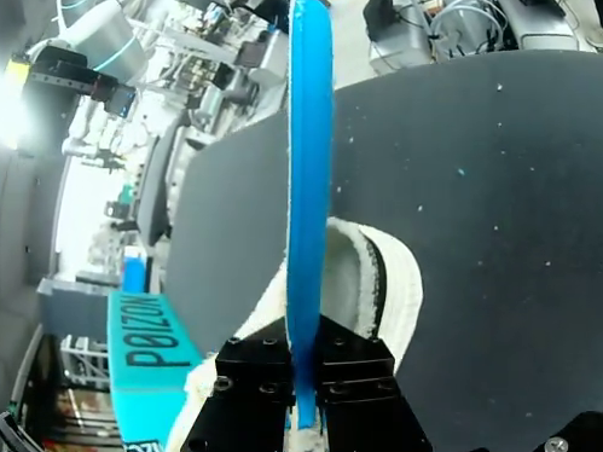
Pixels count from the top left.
Give me the direct distance from the surface at [264, 68] to the surface at [228, 314].
Answer: The segment joining the surface at [264, 68] and the surface at [228, 314] has a length of 1748 millimeters.
Which of the surface at [335, 196] and the surface at [273, 342] is at the front, depth-wise?
Answer: Depth-wise, of the surface at [335, 196] and the surface at [273, 342], the nearer is the surface at [273, 342].
Is the gap between the camera and the surface at [228, 314] smaller than 200 millimeters?
Answer: No.
I'd like the distance from the camera to the surface at [273, 145].
Answer: The camera sees the surface at [273, 145] at a depth of 294 millimeters.
How far is the surface at [264, 68] from where the picture was taken?
Answer: In camera coordinates, the surface at [264, 68] has a depth of 1541 millimeters.
Judge whether the surface at [366, 258] lies more than 57 millimeters away from the camera.
Answer: Yes.
What depth does the camera see the surface at [514, 221] at?
Answer: The depth of the surface at [514, 221] is 100 millimeters.
How far would I have to move to get from the surface at [514, 221] to the surface at [273, 145] in a straight line?
Answer: From the surface at [514, 221] to the surface at [273, 145] it is 260 millimeters.
